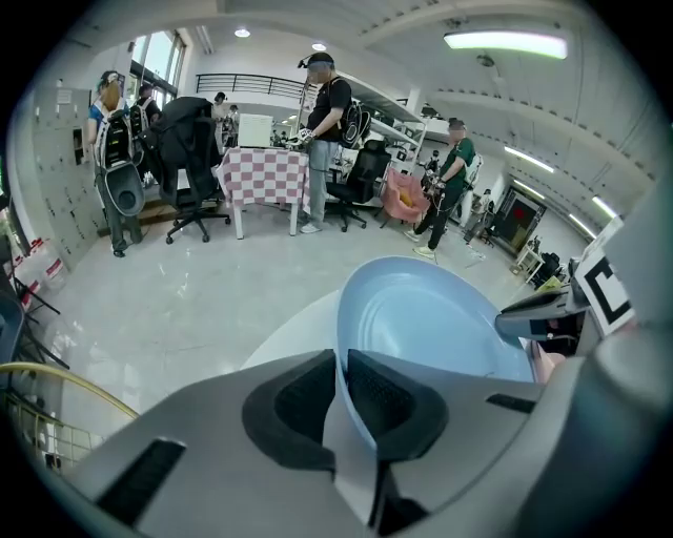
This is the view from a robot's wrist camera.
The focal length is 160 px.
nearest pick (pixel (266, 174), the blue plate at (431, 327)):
The blue plate at (431, 327)
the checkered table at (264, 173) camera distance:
102 centimeters
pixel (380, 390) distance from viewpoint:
8 centimeters
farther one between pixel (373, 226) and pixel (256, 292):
Pixel (373, 226)
